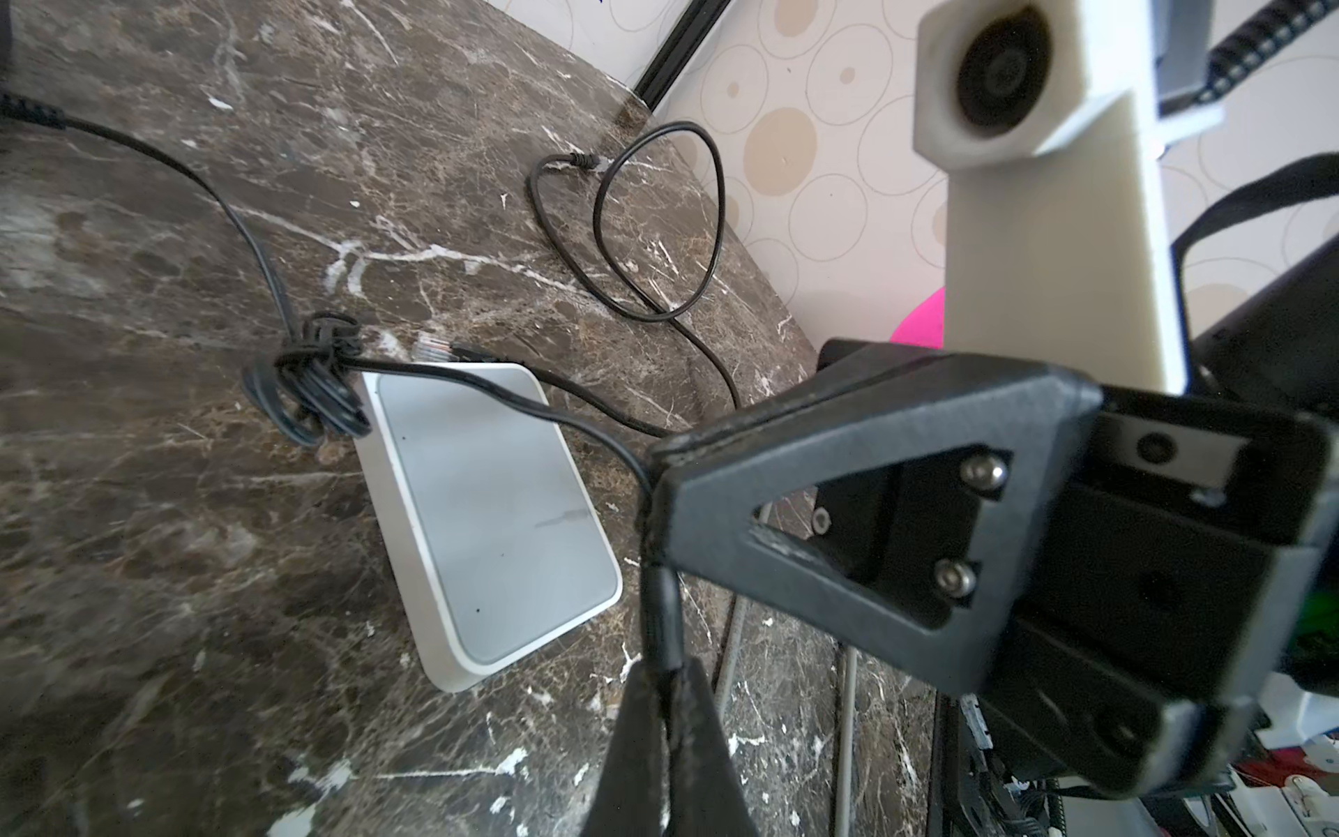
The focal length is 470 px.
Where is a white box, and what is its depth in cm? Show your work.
Location: (492, 508)
Opposite edges: (449, 383), (531, 652)
Apparent span = sqrt((531 - 449)^2 + (652 - 383)^2) = 281 px
True span ≈ 9.4 cm
Distance = focal length * true span / apparent span = 470 * 9.4 / 281 = 15.7 cm
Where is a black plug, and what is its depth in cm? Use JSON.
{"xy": [660, 616], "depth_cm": 8.6}
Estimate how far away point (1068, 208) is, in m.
0.097
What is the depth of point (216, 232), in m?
0.169
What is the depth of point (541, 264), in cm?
29.7
